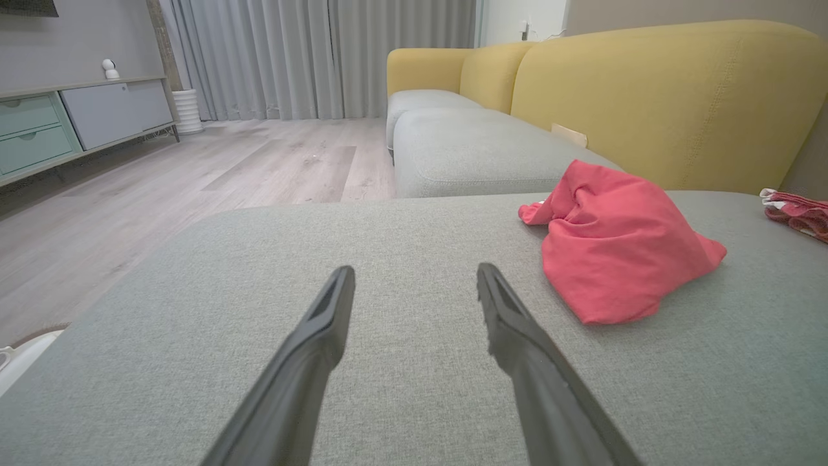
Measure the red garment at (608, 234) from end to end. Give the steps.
True span ≈ 14.3 cm
Edges: (561, 180), (663, 296)
Span in the image = √((663 - 561)² + (296 - 180)²) = 154 px
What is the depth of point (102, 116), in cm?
181.7
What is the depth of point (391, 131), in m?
1.873
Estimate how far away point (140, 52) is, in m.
2.602
